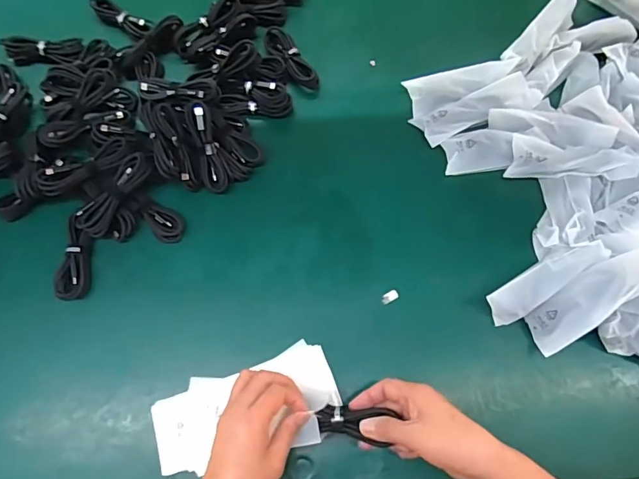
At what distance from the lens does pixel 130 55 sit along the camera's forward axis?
627mm

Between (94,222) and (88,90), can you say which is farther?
(88,90)

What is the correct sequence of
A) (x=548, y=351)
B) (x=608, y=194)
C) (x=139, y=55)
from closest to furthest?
(x=548, y=351), (x=608, y=194), (x=139, y=55)

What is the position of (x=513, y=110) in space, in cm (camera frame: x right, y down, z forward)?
(24.7, -16.5, 57.1)

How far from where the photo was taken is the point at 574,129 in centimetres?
56.7

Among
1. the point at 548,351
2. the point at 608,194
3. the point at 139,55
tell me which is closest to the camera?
the point at 548,351

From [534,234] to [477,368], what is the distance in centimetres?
18.1

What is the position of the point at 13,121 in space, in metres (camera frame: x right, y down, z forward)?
(-0.399, -0.154, 0.585)

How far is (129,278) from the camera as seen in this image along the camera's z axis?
54.5cm

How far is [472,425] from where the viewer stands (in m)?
0.385

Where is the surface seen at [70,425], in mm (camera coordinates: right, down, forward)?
(-271, 203, 489)

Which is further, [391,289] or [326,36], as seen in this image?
[326,36]

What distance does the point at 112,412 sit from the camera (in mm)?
489

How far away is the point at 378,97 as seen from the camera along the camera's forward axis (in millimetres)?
628

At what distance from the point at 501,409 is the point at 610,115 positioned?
1.249ft

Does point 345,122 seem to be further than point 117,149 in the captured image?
Yes

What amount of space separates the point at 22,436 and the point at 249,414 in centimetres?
27.8

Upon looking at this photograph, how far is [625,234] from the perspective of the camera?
0.510 metres

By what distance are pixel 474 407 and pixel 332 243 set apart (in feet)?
0.817

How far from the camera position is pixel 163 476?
1.529 ft

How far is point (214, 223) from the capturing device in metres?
0.575

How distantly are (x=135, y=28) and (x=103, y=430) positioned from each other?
1.767 ft

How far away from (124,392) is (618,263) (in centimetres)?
55.3
